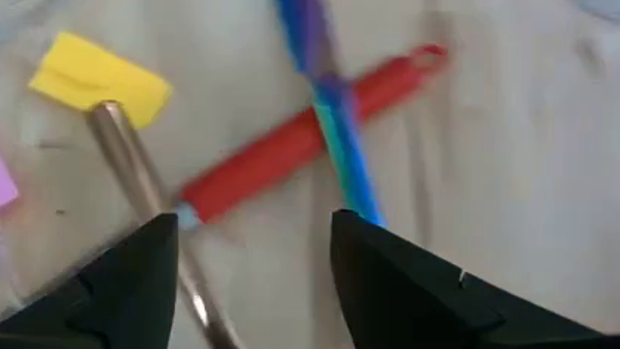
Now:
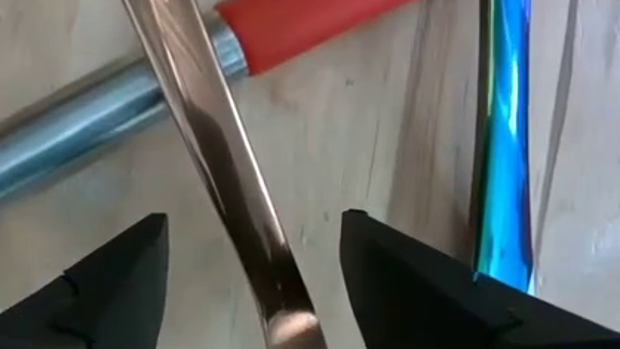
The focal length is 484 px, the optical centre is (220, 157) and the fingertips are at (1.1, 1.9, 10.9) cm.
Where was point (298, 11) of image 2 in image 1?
[228, 184]
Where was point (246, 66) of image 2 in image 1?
[202, 220]
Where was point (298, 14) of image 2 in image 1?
[228, 186]
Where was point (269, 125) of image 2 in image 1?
[226, 253]
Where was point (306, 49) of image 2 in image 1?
[239, 205]
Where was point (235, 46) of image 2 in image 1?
[192, 210]
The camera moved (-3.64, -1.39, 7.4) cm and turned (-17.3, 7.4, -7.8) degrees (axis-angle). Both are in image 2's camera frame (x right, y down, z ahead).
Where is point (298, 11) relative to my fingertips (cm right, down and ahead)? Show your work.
In image 1: (228, 184)
Lens distortion: small
With the camera's turn undone = (228, 184) rotated by (17.3, -7.4, 7.8) degrees = (171, 32)
Parallax in x = 171 - 298 = -127 px
Pixels from centre = 171 - 220 = -49 px
Depth = (focal length × move right - pixels from centre × move ahead) / parallax = (484 × (-3.64) - (-49) × 7.4) / (-127) = (-1761.76 - (-362.6)) / (-127) = -1399.16 / (-127) = 11.0 cm
Right of the camera = (x - centre x) × depth / focal length = (298 - 220) × 11.0 / 484 = 1.8 cm
Down from the camera = (y - centre y) × depth / focal length = (11 - 157) × 11.0 / 484 = -3.3 cm
Offset = (right, down, depth) - fingertips = (1.8, -3.3, 11.0) - (1.1, 1.9, 10.9) = (0.7, -5.2, 0.1) cm
If I closed now, would that point be between the fingertips? no
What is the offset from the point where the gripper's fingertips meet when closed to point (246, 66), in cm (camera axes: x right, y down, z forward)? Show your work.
In image 1: (202, 220)
Lens distortion: small
With the camera's turn undone = (202, 220) rotated by (17.3, -7.4, 7.8) degrees = (140, 65)
Parallax in x = 140 - 246 = -106 px
Pixels from centre = 140 - 220 = -80 px
Depth = (focal length × move right - pixels from centre × move ahead) / parallax = (484 × (-3.64) - (-80) × 7.4) / (-106) = (-1761.76 - (-592)) / (-106) = -1169.76 / (-106) = 11.0 cm
Right of the camera = (x - centre x) × depth / focal length = (246 - 220) × 11.0 / 484 = 0.6 cm
Down from the camera = (y - centre y) × depth / focal length = (66 - 157) × 11.0 / 484 = -2.1 cm
Offset = (right, down, depth) - fingertips = (0.6, -2.1, 11.0) - (1.1, 1.9, 10.9) = (-0.5, -4.0, 0.1) cm
If I closed now, would that point be between the fingertips? no
